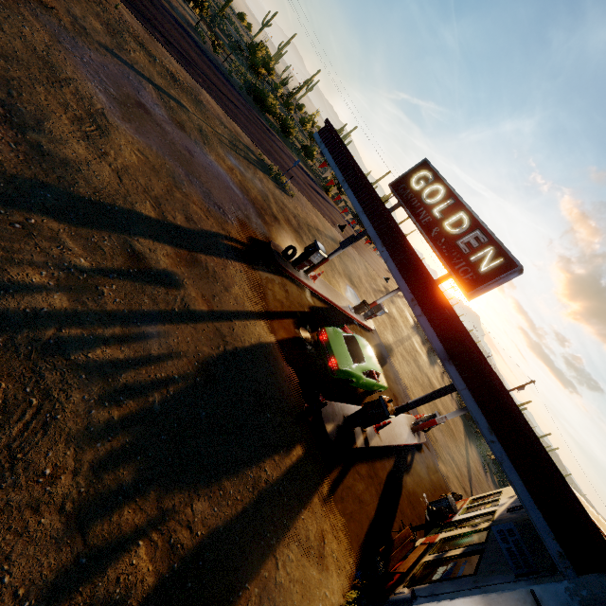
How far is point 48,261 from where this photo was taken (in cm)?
492

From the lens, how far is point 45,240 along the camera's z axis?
507 cm

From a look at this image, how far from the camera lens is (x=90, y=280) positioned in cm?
536

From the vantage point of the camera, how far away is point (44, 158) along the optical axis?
5.88m

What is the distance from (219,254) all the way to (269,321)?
103 inches

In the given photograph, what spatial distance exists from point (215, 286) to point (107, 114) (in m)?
5.63

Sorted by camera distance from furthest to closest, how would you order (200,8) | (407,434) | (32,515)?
(200,8)
(407,434)
(32,515)

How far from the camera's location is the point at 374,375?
499 inches

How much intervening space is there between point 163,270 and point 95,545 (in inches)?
196

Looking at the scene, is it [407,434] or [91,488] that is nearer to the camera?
[91,488]

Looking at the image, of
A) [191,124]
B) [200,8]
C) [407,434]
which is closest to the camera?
[191,124]

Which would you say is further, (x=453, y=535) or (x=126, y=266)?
(x=453, y=535)

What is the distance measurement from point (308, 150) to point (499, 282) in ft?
104

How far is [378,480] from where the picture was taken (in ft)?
33.6

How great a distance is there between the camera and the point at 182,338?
252 inches

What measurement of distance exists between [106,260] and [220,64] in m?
26.4

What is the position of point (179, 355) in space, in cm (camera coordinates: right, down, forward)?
(-249, 106, 611)

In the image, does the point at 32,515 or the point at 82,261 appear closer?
the point at 32,515

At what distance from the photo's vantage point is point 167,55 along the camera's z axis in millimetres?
14664

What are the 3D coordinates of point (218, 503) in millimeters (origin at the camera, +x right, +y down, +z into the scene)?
(-1434, 3390, 5129)

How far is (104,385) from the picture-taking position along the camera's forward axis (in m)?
4.62

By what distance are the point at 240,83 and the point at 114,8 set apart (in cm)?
1657

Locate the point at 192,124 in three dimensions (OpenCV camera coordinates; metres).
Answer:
(-4.75, -7.68, 13.04)
